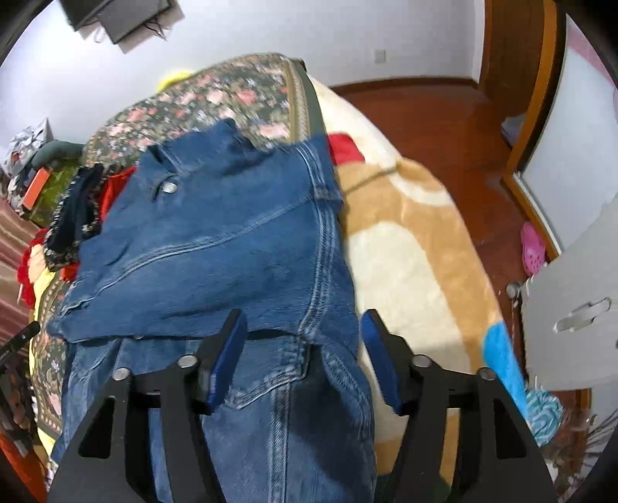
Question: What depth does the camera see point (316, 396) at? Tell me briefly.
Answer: Roughly 5.6 in.

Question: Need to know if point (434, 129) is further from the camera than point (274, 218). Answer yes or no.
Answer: yes

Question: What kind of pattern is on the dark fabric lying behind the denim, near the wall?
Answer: It has a floral pattern with pink and pale flowers.

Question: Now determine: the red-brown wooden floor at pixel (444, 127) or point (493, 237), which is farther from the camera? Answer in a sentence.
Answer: That would be the red-brown wooden floor at pixel (444, 127).

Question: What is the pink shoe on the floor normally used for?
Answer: It is normally worn on the foot to protect it while walking.

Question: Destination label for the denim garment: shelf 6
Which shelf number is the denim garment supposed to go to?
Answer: The denim garment should go to shelf 6.

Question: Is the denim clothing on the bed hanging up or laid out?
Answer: It is laid out on the bed.

